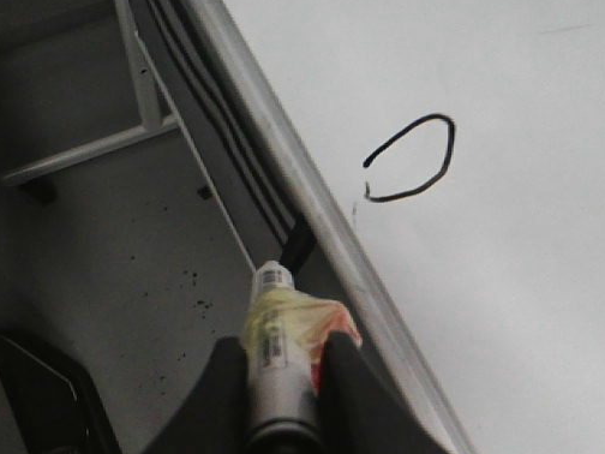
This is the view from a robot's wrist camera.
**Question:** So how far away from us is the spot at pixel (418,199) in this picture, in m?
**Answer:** The spot at pixel (418,199) is at a depth of 0.261 metres.

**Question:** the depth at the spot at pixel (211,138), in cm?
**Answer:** The z-distance from the camera to the spot at pixel (211,138) is 58.2 centimetres.

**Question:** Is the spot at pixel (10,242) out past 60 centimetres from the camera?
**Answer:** yes

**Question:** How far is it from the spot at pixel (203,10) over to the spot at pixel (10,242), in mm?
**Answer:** The vector from the spot at pixel (203,10) to the spot at pixel (10,242) has a length of 974 millimetres.

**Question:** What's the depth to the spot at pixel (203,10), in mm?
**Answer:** The spot at pixel (203,10) appears at a camera distance of 328 millimetres.

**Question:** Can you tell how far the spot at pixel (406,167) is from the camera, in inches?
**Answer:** The spot at pixel (406,167) is at a depth of 10.3 inches.

